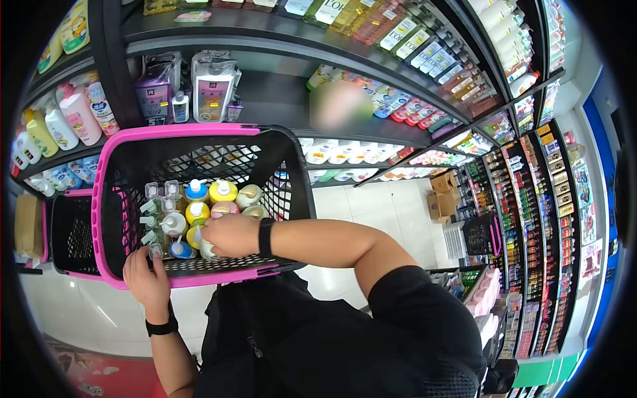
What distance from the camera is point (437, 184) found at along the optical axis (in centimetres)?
227.5

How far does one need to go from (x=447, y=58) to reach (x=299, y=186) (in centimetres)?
69.4

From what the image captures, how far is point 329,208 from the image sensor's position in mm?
1641

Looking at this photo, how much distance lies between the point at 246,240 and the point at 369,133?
2.772 ft

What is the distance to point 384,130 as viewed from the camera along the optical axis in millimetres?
1003

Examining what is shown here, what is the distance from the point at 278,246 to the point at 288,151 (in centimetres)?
30.8

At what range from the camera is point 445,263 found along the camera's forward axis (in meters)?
2.31

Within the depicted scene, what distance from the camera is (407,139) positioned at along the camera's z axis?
1.11 meters

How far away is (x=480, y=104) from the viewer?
0.84m

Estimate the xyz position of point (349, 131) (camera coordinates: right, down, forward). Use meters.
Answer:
(0.140, -0.301, 0.917)

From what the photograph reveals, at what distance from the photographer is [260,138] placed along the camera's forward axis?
54.0 centimetres

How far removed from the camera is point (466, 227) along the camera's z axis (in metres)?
2.12

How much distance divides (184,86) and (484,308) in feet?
6.33

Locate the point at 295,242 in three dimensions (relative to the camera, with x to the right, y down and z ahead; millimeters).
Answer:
(-38, 74, 316)

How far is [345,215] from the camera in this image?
167.8 centimetres

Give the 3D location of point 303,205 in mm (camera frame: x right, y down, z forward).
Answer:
(-41, 26, 523)
